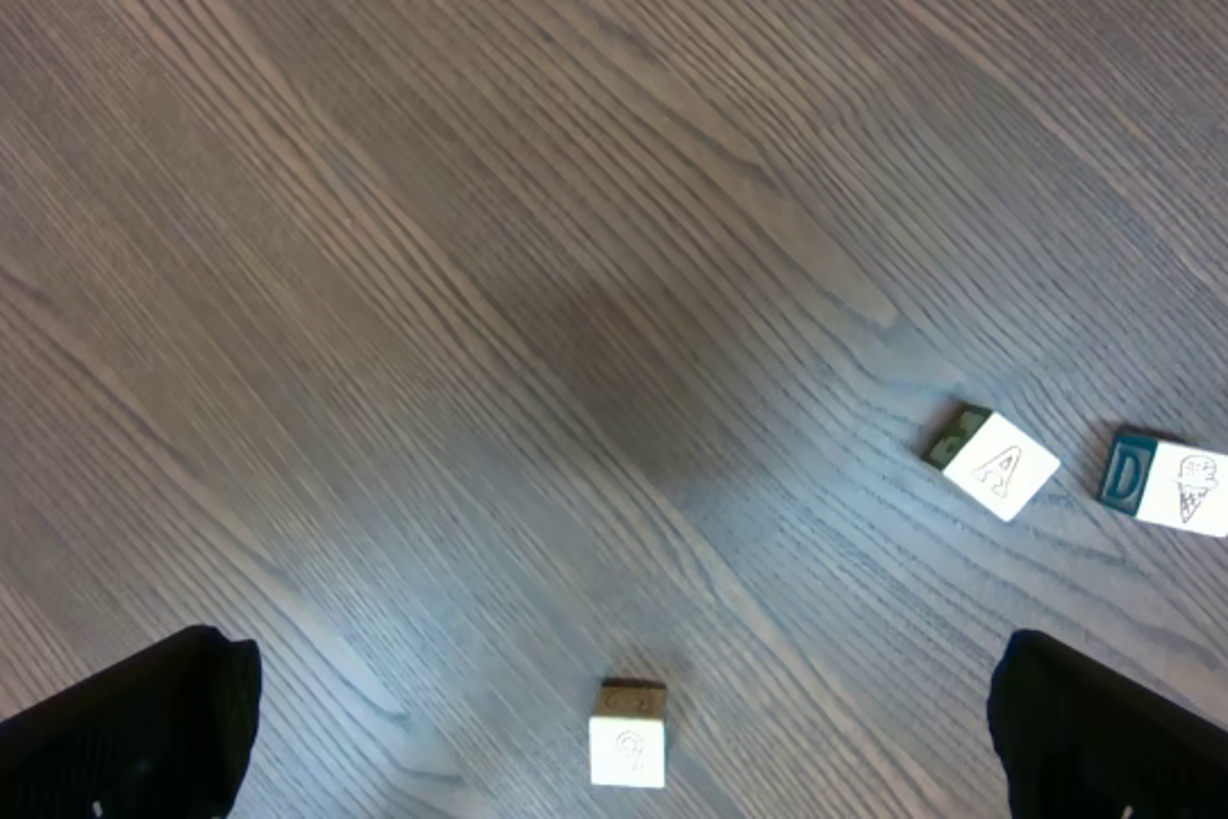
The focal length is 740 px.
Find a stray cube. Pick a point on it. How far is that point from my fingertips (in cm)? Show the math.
Where the fingertips would meet: pixel (589, 672), depth ≈ 9.5 cm
Stray cube: pixel (626, 724), depth ≈ 30.1 cm
Forward = object depth - fingertip depth = 30.1 - 9.5 = 20.6 cm
Right of the fingertips ≈ 1.3 cm
Down from the fingertips ≈ 9.4 cm
Distance = sqrt(forward^2 + right^2 + down^2) = sqrt(20.6^2 + 1.3^2 + 9.4^2) = 22.7 cm
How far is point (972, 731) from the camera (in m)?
0.308
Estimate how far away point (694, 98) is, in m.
0.302
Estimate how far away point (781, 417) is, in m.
0.308
